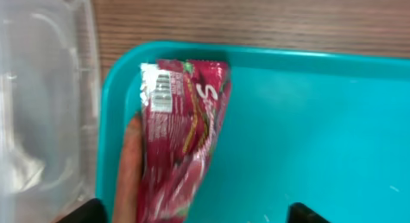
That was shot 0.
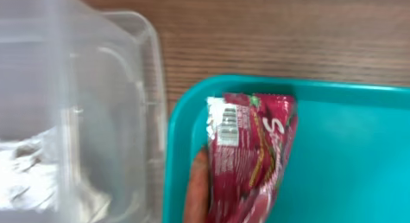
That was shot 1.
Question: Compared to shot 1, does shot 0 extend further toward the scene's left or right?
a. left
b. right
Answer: b

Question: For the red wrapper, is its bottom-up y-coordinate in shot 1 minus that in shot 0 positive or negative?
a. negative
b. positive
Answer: a

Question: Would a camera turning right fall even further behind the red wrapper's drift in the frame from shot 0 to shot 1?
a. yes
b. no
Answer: b

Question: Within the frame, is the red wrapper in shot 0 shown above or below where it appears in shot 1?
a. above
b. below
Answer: a

